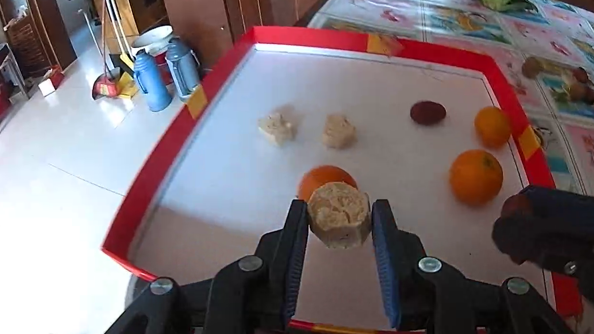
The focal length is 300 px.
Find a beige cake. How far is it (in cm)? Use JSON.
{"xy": [338, 215], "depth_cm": 11.1}
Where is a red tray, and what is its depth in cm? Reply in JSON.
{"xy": [500, 81], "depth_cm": 24.8}
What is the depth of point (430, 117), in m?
0.218
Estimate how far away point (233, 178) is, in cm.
18.3
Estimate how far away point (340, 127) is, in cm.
19.8
